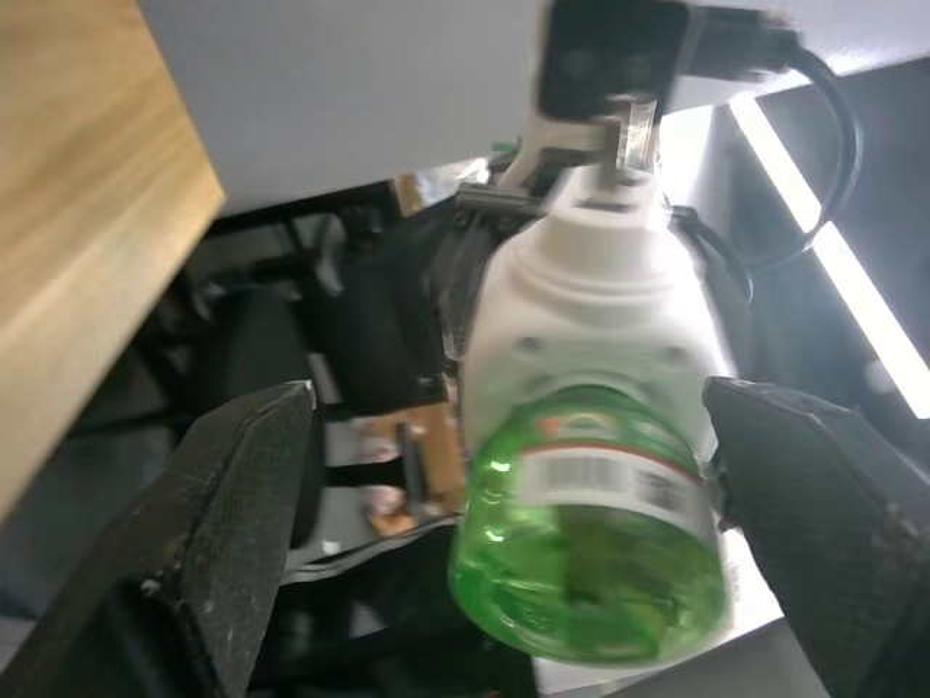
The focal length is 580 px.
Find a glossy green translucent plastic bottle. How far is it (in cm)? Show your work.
Location: (586, 560)
Edge pixels: (588, 387), (588, 662)
Apparent size = 662 - 387 = 275 px
True size ≈ 4.6 cm
Distance from the camera = focal length * true size / apparent size = 580 * 4.6 / 275 = 9.7 cm
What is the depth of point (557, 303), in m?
0.109
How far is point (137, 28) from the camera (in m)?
0.448
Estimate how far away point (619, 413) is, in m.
0.100
